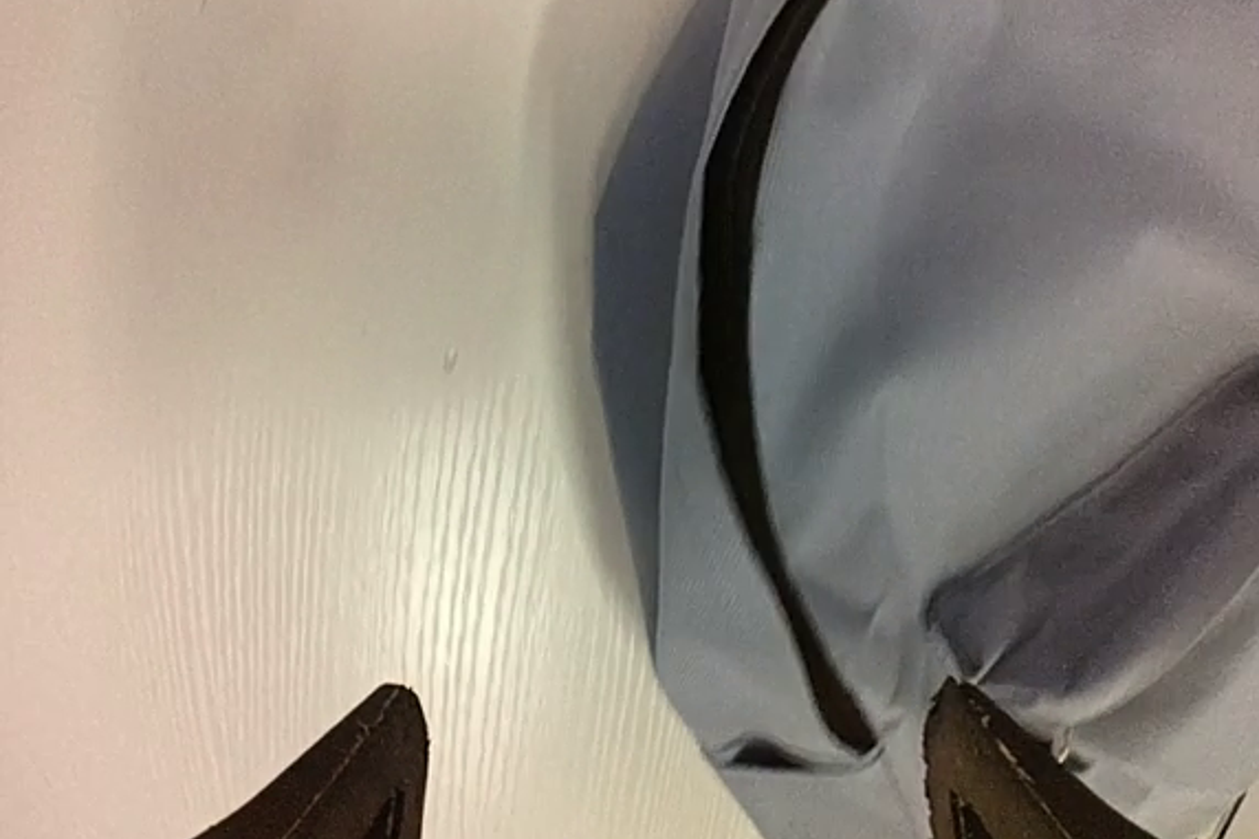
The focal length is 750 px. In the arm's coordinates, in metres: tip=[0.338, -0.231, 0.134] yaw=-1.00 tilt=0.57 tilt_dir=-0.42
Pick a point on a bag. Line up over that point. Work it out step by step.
Bag: pixel (991, 357)
Where the gripper would land: (473, 465)
Error right in the image ≈ 0.119 m
Error up in the image ≈ 0.033 m
Image right, in the arm's axes = (cos(yaw), sin(yaw)) = (cos(-1.00), sin(-1.00)) = (0.540, -0.841)
Image up, in the arm's axes = (-sin(yaw), cos(yaw)) = (0.841, 0.540)
Move = error right × image right + error up × image up = 0.119 × (0.540, -0.841) + 0.033 × (0.841, 0.540) = (0.092, -0.082) m
Goal = tip + move = (0.338, -0.231) + (0.092, -0.082) = (0.430, -0.313) m
Length of the move = √(0.092² + (-0.082)²) = 0.123 m
Lined up already (within 0.02 m)? 0.123 ≥ 0.02, so no
